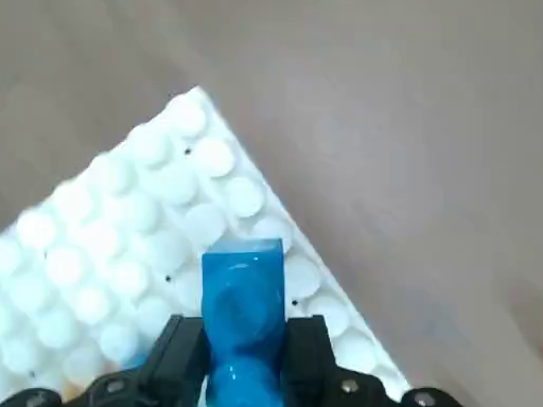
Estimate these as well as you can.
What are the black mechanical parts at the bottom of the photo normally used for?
Gripping and holding things
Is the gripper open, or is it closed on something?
Closed on something
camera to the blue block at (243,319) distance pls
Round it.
approx. 13 cm
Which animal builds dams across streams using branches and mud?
A beaver
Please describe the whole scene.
A glossy blue object sits between black gripper parts at the bottom of the view. Behind it is a white board covered in rows of round bumps, with one corner pointing up. The board rests on a plain brownish-grey surface.
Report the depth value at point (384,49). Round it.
approx. 28 cm
